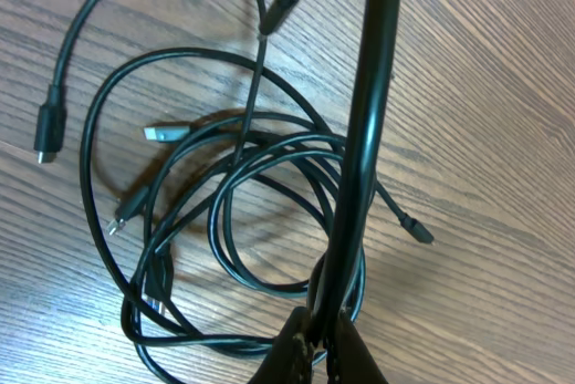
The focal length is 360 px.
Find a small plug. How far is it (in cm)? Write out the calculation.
Location: (53, 112)
Edge pixels: (46, 161), (55, 85)
Size in the image = sqrt((55 - 46)^2 + (161 - 85)^2) = 77 px
Physical size: about 4.0 cm
Depth = focal length * physical size / size in the image = 360 * 4.0 / 77 = 18.7 cm
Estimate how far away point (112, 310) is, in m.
0.23
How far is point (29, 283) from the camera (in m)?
0.21
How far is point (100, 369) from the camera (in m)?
0.23
